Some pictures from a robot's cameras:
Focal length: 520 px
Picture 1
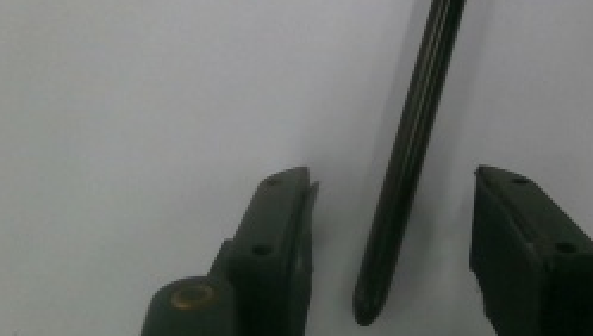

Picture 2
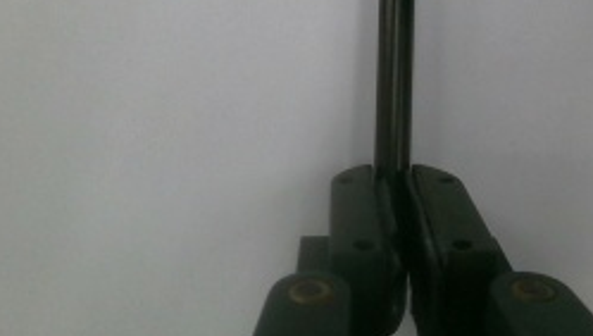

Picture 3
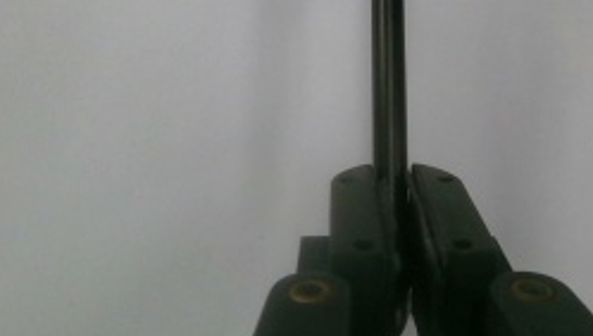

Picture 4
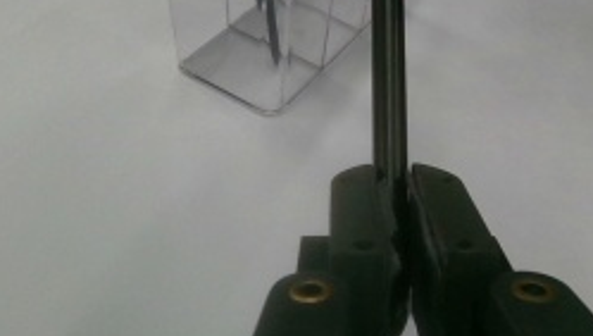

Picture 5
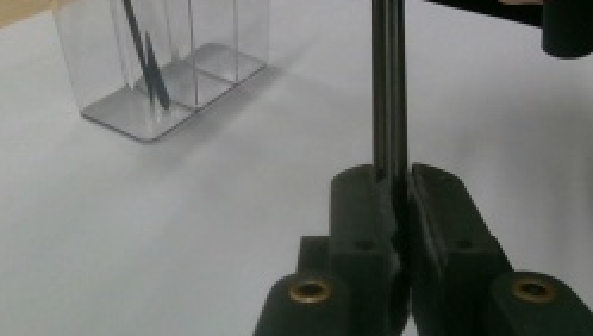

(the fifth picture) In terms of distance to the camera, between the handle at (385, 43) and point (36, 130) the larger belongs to point (36, 130).
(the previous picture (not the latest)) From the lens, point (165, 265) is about 7 in away.
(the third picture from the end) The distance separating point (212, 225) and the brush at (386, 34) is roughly 3 in.
